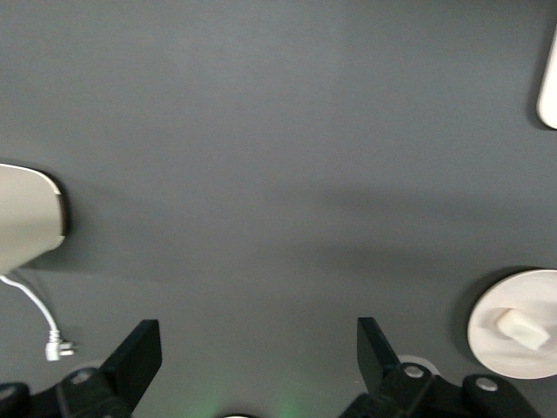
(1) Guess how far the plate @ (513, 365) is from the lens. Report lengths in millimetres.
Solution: About 551 mm from the camera.
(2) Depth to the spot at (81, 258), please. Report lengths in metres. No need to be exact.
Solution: The camera is 0.57 m from the spot at (81, 258).
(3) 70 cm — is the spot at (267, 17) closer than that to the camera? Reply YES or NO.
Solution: YES
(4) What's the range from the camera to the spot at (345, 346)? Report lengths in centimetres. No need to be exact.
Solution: Maybe 58 cm.
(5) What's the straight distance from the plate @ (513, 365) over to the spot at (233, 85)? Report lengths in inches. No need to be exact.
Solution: It's about 25 in.
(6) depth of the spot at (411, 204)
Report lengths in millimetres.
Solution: 499 mm.
